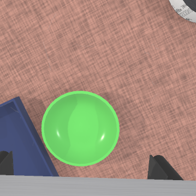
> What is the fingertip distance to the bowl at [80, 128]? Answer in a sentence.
The straight-line distance between the gripper tips and the bowl is 0.117 meters.
